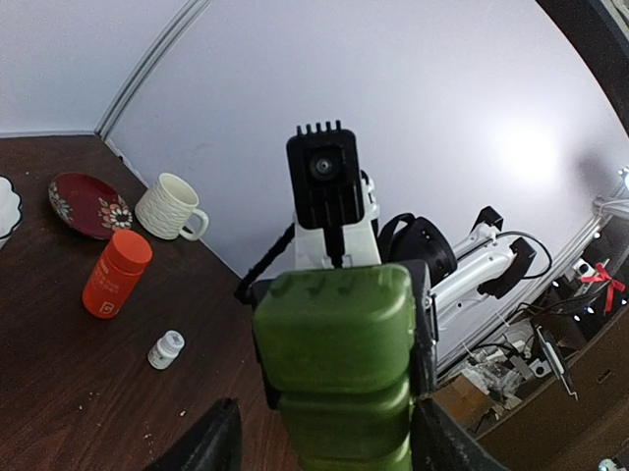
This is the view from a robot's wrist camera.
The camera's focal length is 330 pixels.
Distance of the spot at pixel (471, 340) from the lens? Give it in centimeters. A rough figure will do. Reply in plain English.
From the lens, the spot at pixel (471, 340) is about 74 centimeters away.
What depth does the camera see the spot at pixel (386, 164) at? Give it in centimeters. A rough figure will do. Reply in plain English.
The depth of the spot at pixel (386, 164) is 65 centimeters.
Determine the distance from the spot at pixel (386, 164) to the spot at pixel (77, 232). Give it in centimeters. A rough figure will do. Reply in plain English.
The distance of the spot at pixel (386, 164) from the spot at pixel (77, 232) is about 57 centimeters.
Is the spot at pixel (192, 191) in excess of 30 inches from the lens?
no
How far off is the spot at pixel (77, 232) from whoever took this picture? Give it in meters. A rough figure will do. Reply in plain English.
The spot at pixel (77, 232) appears at a camera distance of 0.39 meters.
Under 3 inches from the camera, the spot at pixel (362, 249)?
no
